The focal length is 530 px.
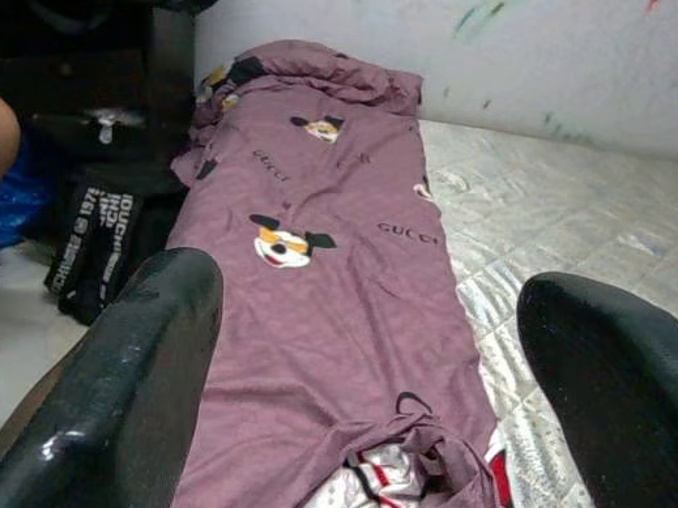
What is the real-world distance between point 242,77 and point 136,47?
1.107 ft

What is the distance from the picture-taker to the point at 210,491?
0.435m

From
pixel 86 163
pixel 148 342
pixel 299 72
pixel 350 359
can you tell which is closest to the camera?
pixel 148 342

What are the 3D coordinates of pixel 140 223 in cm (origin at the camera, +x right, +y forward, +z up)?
(-40.2, 107.2, 6.1)

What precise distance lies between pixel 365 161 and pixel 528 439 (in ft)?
2.088

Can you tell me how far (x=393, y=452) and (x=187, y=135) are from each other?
1.085m

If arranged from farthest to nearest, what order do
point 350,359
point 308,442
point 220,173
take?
point 220,173, point 350,359, point 308,442

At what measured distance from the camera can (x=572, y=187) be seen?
1226mm

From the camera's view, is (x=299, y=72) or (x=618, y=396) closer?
(x=618, y=396)

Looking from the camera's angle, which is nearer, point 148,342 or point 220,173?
point 148,342

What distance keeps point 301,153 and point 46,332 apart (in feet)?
2.103

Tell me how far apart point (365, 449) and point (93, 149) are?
917 mm

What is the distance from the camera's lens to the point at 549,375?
0.093 m

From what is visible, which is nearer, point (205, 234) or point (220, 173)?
point (205, 234)

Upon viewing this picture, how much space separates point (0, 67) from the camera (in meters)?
0.982

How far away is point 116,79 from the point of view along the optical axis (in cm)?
101.7

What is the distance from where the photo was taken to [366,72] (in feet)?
4.290

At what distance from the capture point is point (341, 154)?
3.500 ft

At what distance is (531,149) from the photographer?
1.395m

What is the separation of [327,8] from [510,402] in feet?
3.487

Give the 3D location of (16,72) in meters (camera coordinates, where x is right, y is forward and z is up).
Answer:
(-0.604, 0.989, 0.340)

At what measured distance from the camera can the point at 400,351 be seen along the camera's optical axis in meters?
0.629

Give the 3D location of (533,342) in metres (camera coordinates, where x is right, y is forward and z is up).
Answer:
(0.036, 0.098, -0.017)
